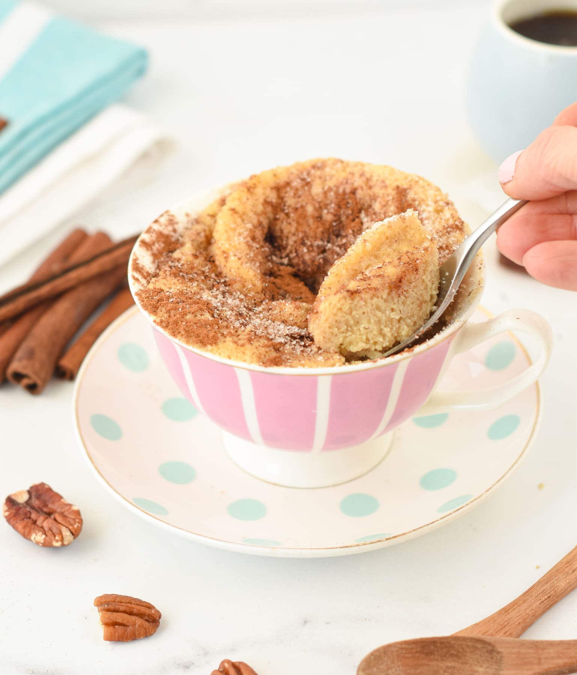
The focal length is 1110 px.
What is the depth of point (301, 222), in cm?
38.4
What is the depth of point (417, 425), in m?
0.398
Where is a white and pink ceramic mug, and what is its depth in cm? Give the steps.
Pixel: (338, 395)
Edge pixels: (196, 405), (544, 365)
Apparent span = √((544 - 196)² + (405 - 365)²) = 350 px
Actual span ≈ 11.0 cm
Distance from the camera = focal length · actual span / apparent span = 1110 · 11.0 / 350 = 34.9 cm
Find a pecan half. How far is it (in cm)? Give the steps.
Pixel: (126, 617)
Edge pixels: (94, 605), (159, 625)
Apparent span = √((159 - 94)² + (625 - 605)²) = 68 px
Actual span ≈ 2.0 cm
Distance from the camera = focal length · actual span / apparent span = 1110 · 2.0 / 68 = 32.6 cm
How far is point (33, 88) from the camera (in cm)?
57.9
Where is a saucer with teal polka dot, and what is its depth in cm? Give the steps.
Pixel: (270, 513)
Edge pixels: (81, 446), (516, 466)
Apparent span = √((516 - 81)² + (466 - 446)²) = 435 px
Actual span ≈ 14.7 cm
Distance from the camera = focal length · actual span / apparent span = 1110 · 14.7 / 435 = 37.5 cm
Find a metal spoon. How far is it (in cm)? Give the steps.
Pixel: (461, 266)
Edge pixels: (382, 357), (511, 198)
Apparent span = √((511 - 382)² + (357 - 198)²) = 205 px
Actual span ≈ 6.5 cm
Distance from the camera = focal length · actual span / apparent span = 1110 · 6.5 / 205 = 35.2 cm
